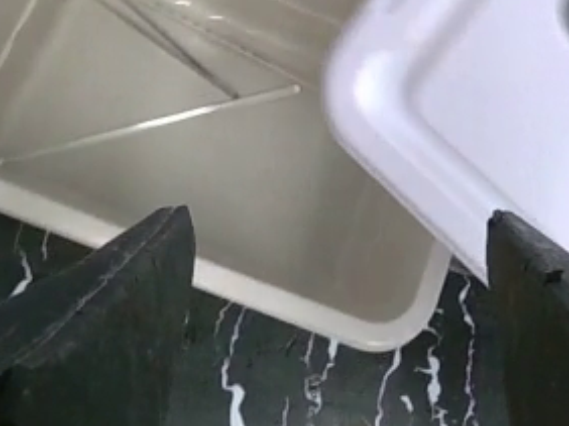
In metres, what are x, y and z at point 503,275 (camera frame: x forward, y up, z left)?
(0.132, -0.010, -0.037)

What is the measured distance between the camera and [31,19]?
1.628 ft

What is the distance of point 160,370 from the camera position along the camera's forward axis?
0.13 metres

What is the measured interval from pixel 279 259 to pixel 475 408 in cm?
16.2

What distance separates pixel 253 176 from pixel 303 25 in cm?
10.7

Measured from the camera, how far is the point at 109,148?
52.1 centimetres

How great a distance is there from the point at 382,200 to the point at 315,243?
0.05m

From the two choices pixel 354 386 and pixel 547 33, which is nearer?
pixel 547 33

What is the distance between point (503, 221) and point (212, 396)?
1.288ft

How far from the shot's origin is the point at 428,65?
29.2 cm

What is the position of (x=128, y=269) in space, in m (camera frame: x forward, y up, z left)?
(0.110, -0.007, 0.021)

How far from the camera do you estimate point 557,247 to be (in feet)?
0.39

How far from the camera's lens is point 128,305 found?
0.11 metres

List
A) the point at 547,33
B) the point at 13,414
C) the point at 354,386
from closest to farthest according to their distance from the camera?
the point at 13,414 < the point at 547,33 < the point at 354,386

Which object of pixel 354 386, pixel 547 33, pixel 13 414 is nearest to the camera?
pixel 13 414

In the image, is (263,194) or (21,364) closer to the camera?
(21,364)

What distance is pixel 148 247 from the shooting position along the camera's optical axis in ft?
0.39

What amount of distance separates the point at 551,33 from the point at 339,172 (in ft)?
0.91

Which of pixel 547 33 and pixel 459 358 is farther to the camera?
pixel 459 358

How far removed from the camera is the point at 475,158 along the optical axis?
11.29 inches

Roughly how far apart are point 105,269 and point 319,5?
0.42 meters

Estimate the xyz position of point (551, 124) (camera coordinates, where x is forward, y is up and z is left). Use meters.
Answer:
(0.270, 0.031, -0.094)

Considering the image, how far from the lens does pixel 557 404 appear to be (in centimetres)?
10.1
